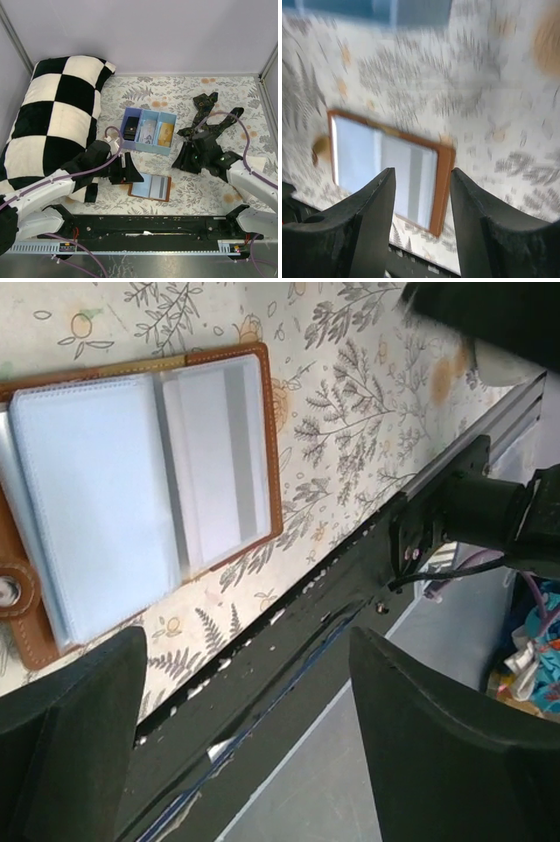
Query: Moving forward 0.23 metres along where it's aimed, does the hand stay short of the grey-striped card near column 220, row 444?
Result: No
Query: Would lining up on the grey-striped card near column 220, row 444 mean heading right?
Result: No
